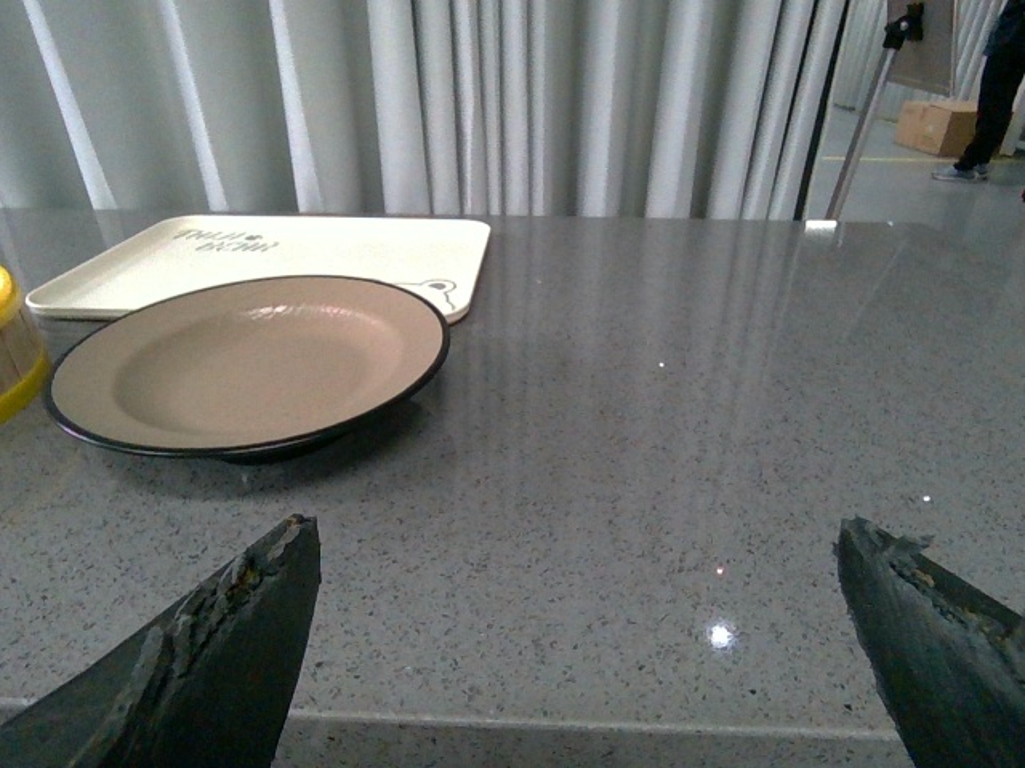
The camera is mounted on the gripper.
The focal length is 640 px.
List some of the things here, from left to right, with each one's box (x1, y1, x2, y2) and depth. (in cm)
yellow cup: [0, 267, 50, 424], 41.8 cm
gray curtain: [0, 0, 844, 219], 74.5 cm
white tray: [26, 214, 490, 323], 64.3 cm
beige plate: [46, 277, 448, 458], 42.2 cm

